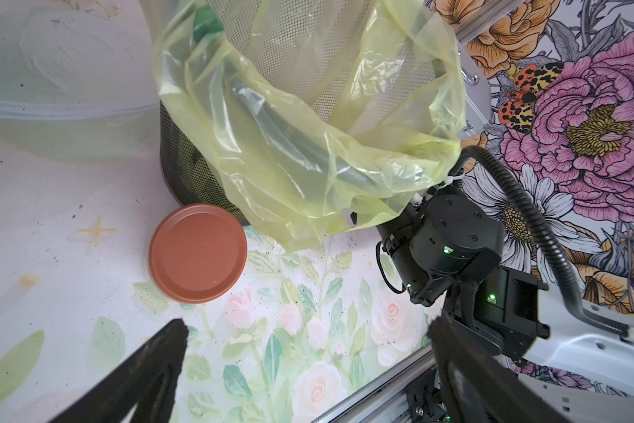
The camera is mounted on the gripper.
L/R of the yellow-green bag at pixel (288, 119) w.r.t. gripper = Left.
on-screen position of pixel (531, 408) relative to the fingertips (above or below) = Below.
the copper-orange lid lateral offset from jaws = 99 mm to the left.
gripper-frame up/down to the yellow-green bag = 65 mm up.
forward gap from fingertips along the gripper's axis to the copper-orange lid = 113 mm.
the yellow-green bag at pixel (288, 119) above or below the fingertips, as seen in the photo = Above.
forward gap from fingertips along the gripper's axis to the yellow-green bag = 46 mm.
